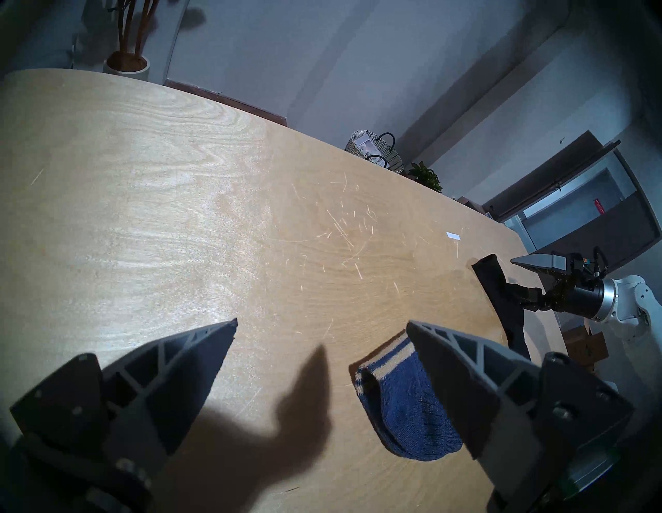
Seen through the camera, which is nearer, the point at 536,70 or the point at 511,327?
the point at 511,327

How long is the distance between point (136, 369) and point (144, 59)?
4.827 ft

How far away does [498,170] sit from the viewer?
2.456 metres

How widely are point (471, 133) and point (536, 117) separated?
0.676 metres

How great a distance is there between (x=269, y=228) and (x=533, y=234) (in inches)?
240.61

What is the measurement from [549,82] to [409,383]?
254.6cm

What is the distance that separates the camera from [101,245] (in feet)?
0.436

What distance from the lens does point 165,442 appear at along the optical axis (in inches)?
2.38

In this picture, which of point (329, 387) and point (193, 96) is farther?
point (193, 96)

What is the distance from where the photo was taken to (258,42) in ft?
3.981

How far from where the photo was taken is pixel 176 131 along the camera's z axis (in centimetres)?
20.1

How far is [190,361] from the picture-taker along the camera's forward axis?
0.076 meters

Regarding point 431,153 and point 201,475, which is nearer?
point 201,475

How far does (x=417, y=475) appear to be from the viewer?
17.6 cm

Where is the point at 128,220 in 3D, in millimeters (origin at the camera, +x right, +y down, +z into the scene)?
(-128, -22, 149)

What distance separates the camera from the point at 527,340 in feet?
1.392

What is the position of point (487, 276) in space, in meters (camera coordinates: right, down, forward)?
(0.275, 0.038, 0.406)
